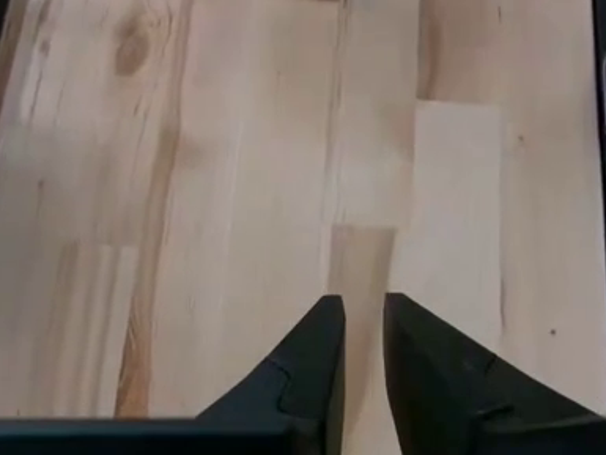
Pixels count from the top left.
I'm trying to tell which is farther from the camera, the surface at column 337, row 342 or the surface at column 194, row 402.
[1] the surface at column 337, row 342 [2] the surface at column 194, row 402
2
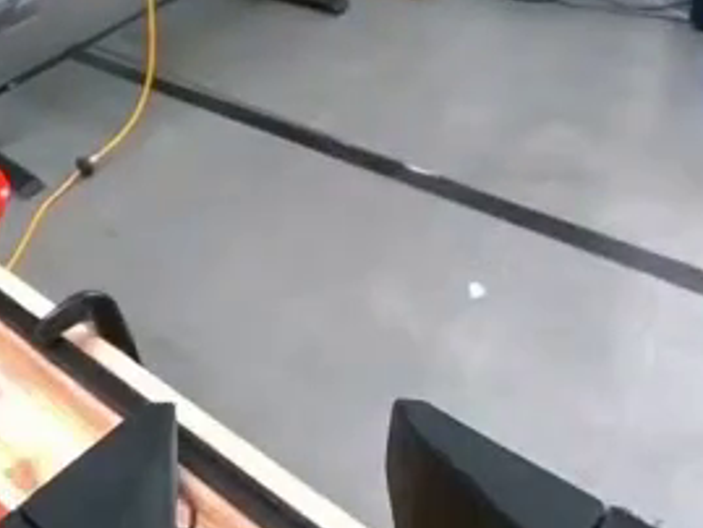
I'm trying to tell which is farther from the camera, the surface at column 233, row 74 or the surface at column 364, row 155.
[1] the surface at column 364, row 155 [2] the surface at column 233, row 74
2
